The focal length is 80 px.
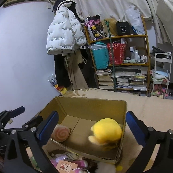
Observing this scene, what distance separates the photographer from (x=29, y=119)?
92.7cm

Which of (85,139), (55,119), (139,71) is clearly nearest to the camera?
(55,119)

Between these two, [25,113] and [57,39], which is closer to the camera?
[57,39]

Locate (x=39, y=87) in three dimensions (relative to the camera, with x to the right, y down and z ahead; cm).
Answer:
(-68.1, 1.7, 105.4)

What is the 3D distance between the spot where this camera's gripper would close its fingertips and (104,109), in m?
0.114

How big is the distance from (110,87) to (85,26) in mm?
849

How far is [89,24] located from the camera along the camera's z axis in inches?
28.84

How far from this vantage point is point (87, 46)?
2.882ft

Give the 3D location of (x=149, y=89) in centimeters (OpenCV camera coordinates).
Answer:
(78.6, 3.1, 80.8)

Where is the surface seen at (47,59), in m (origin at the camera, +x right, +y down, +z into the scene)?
(-0.591, -0.403, 1.088)

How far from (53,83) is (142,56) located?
1207 millimetres

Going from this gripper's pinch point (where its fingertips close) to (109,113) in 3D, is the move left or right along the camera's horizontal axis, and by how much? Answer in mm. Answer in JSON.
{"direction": "right", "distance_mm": 59}

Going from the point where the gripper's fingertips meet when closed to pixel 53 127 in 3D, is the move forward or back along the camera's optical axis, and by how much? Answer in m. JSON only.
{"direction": "back", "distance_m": 0.042}

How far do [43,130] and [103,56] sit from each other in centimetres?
91.7

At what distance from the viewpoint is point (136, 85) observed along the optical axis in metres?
0.892

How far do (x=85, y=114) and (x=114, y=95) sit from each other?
0.201m

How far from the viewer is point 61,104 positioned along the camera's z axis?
1.017 feet

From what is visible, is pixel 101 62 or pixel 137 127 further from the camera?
pixel 101 62

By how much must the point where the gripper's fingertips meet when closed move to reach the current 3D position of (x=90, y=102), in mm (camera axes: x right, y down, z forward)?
(1, 7, 110)

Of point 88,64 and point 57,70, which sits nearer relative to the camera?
point 57,70

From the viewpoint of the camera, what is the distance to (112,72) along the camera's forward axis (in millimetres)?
978

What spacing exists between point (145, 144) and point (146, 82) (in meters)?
1.023

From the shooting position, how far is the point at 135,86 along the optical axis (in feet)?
2.969

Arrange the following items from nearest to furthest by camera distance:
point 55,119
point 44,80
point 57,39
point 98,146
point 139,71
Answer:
1. point 55,119
2. point 98,146
3. point 57,39
4. point 139,71
5. point 44,80

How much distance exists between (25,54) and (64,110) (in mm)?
1041

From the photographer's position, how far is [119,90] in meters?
1.039

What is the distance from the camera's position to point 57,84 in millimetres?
1111
